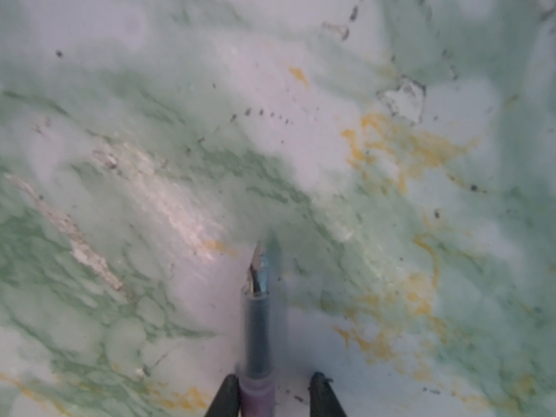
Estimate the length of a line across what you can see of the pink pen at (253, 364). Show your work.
True size ≈ 1.1 cm
Edge pixels: (240, 365), (272, 363)
Size in pixels = √((272 − 240)² + (365 − 363)²) = 32 px
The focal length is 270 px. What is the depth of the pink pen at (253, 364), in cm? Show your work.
Distance = focal length × true size / size in pixels = 270 × 1.1 / 32 = 9.3 cm
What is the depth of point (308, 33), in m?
0.068
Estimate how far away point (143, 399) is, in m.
0.102
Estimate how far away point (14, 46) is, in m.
0.072
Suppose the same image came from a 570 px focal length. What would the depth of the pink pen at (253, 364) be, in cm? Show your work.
Distance = focal length × true size / size in pixels = 570 × 1.1 / 32 = 19.6 cm
